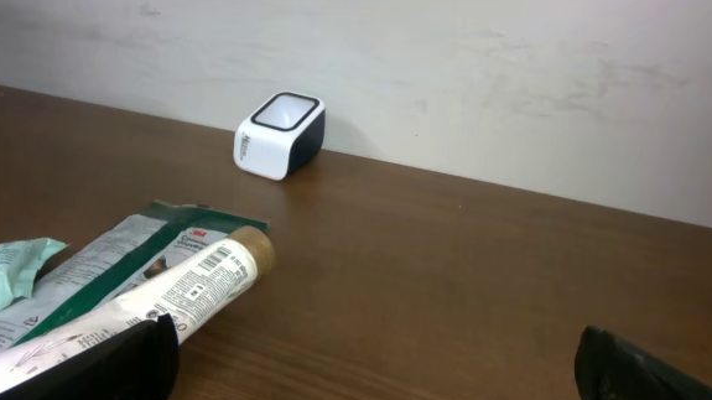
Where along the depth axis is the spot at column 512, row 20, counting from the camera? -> 0.517 m
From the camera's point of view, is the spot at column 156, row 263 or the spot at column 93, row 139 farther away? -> the spot at column 93, row 139
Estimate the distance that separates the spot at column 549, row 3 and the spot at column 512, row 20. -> 0.047 m
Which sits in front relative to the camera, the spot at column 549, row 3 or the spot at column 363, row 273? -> the spot at column 363, row 273
